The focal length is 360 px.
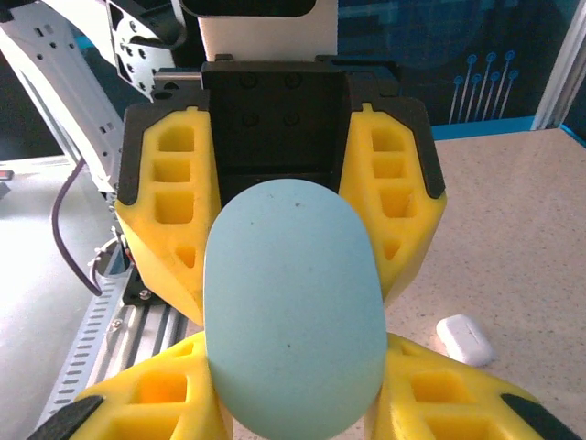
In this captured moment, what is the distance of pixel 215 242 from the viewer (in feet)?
0.273

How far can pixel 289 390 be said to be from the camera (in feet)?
0.235

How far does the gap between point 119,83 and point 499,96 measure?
778 millimetres

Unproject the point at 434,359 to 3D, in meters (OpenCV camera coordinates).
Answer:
(0.030, 0.029, 0.075)

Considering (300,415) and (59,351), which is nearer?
(300,415)

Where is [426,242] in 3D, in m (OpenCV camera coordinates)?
(0.038, 0.005, 0.103)

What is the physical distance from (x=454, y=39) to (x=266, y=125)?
0.693 meters

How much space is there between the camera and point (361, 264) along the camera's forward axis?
0.083 metres

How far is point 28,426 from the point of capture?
39.0cm

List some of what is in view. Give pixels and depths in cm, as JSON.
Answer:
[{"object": "white bud", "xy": [465, 337], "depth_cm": 39.1}]

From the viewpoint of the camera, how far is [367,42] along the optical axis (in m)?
0.672

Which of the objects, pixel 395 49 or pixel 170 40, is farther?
pixel 395 49

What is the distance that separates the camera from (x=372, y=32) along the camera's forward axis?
660 mm

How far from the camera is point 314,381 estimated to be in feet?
0.237

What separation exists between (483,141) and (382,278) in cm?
73.3

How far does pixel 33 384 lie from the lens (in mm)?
423

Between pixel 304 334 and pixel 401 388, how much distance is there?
21 millimetres

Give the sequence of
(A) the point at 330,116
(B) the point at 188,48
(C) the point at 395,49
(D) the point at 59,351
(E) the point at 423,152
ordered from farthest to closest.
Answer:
(C) the point at 395,49 → (D) the point at 59,351 → (B) the point at 188,48 → (A) the point at 330,116 → (E) the point at 423,152
